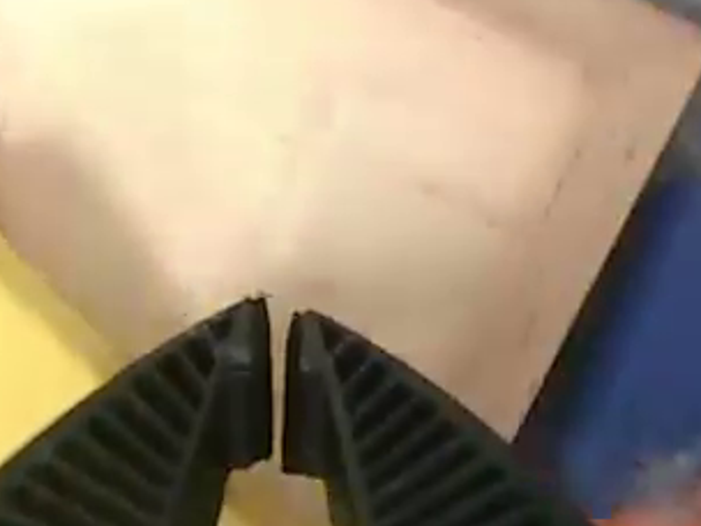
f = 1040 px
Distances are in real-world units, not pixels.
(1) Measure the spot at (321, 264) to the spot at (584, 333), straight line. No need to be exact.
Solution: It's about 3cm.
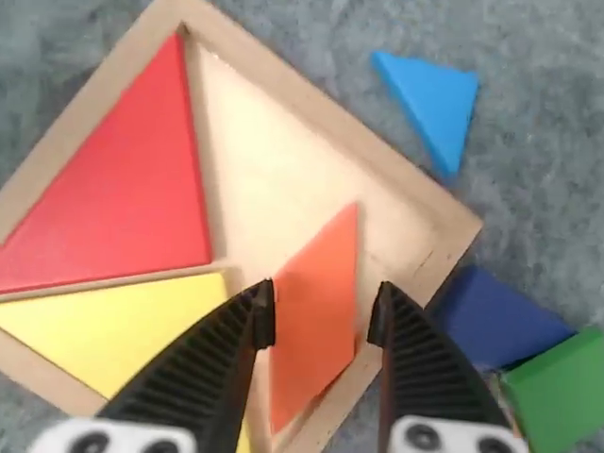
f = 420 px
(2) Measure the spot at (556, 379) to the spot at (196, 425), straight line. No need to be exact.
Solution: It's about 12cm.
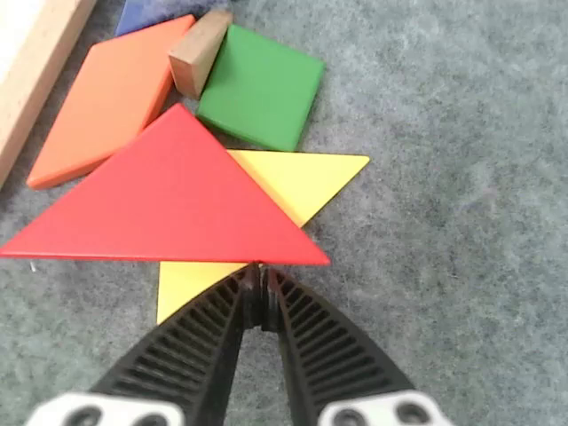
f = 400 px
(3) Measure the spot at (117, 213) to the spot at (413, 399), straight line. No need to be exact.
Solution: It's about 9cm.
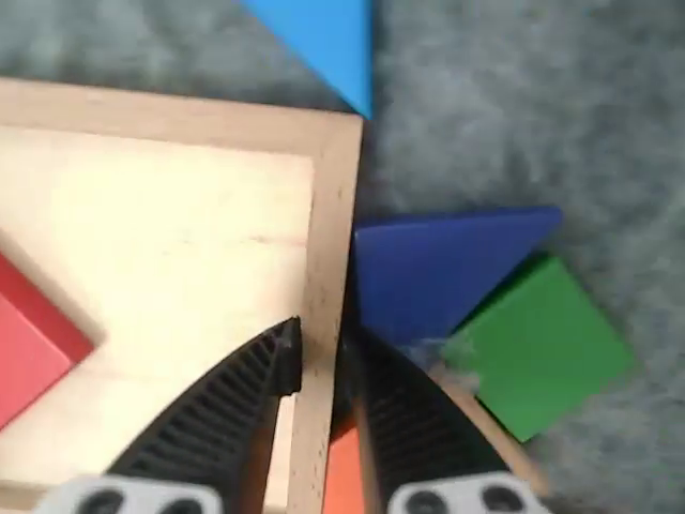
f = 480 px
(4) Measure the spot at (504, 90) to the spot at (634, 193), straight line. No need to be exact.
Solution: It's about 4cm.
